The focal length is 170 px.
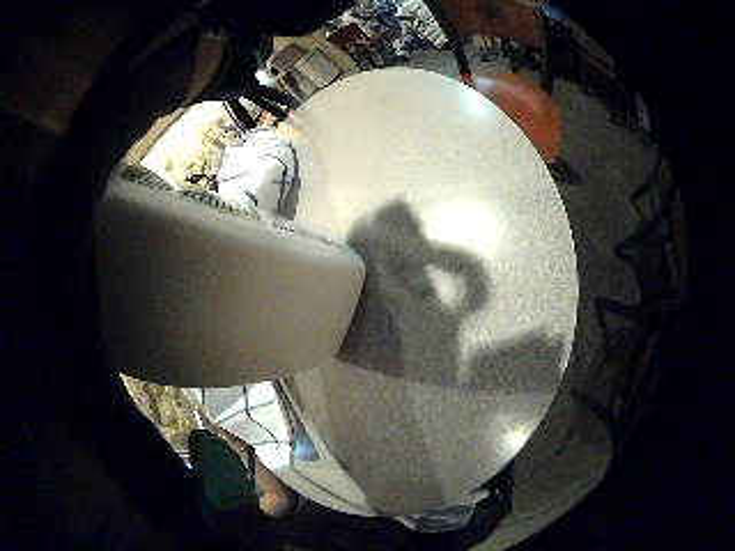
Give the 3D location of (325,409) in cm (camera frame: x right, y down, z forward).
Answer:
(-3.2, 9.7, 9.2)

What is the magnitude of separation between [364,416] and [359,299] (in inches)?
2.60

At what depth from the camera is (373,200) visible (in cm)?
9.5

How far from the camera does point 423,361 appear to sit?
64mm

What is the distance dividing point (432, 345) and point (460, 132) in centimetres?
10.0

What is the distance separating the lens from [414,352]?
0.220 ft

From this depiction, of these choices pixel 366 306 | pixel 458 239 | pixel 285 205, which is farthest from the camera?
pixel 285 205

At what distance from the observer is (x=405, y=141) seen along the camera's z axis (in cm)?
8.7

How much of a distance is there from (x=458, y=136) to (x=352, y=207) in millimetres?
72

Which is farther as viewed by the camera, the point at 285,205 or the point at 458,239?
the point at 285,205

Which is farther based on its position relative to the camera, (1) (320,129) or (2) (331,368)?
(1) (320,129)

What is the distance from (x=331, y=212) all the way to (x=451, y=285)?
0.09m

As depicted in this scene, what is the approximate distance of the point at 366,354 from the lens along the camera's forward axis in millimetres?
81

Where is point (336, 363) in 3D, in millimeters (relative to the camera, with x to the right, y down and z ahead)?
(-22, 59, 93)

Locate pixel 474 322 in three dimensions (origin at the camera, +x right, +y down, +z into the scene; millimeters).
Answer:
(36, 20, 55)

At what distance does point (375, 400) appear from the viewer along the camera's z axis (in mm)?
73

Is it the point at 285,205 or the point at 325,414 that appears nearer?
the point at 325,414

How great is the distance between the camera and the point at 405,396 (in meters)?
0.07

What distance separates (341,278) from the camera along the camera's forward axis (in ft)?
0.23

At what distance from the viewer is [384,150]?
96 mm

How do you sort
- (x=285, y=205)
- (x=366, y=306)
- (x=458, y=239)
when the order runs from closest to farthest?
1. (x=458, y=239)
2. (x=366, y=306)
3. (x=285, y=205)

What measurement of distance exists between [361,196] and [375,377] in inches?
3.98
